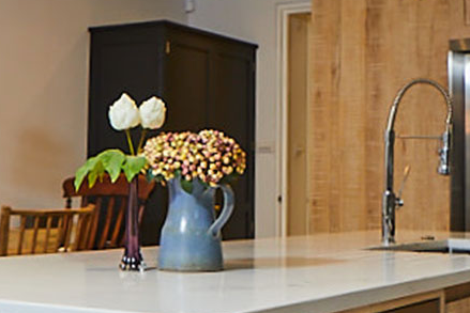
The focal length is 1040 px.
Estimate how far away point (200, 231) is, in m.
2.04
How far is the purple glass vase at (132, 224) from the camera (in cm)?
214.1
